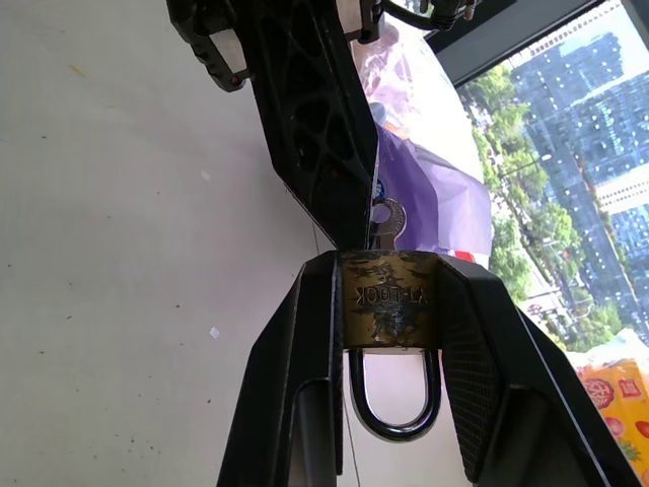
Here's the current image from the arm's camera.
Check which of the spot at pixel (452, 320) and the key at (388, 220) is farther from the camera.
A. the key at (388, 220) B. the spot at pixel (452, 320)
A.

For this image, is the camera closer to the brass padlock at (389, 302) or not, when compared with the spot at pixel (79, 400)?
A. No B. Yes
B.

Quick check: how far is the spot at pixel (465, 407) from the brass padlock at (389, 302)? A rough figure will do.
1 inch

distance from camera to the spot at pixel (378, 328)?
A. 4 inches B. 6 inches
A.

